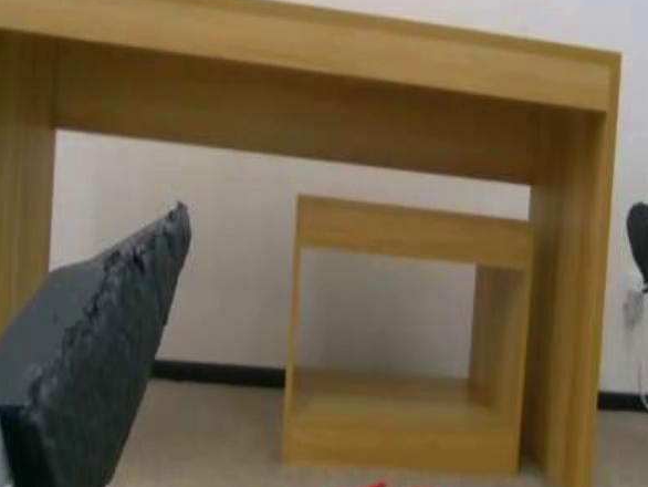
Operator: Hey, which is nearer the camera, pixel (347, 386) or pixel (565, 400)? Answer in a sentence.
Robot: Pixel (565, 400) is closest.
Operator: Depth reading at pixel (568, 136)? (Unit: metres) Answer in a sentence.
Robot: It's 1.27m away.
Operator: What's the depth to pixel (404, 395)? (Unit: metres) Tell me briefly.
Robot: About 1.47m.
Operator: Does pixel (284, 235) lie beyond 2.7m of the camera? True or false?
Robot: false
